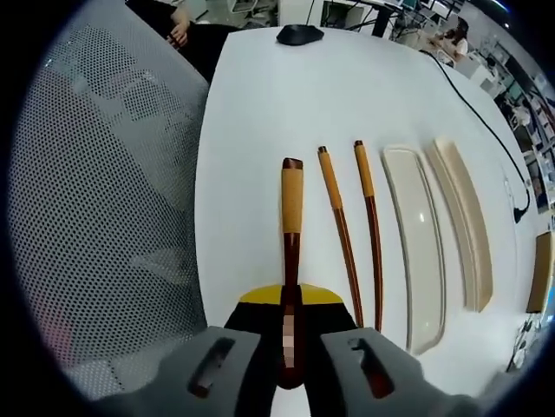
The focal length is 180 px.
Looking at the spot at pixel column 358, row 208 and the white table at column 260, row 113, what sits nearer the lens is the spot at pixel column 358, row 208.
distance from the spot at pixel column 306, row 212 to the wooden spoon at column 292, row 208 is roughly 2.5cm
A string stretched from the white table at column 260, row 113 to the shallow cream lid at column 416, row 234 would measure 21.0cm.
The camera sees the spot at pixel column 431, row 224 at a depth of 15.0cm.
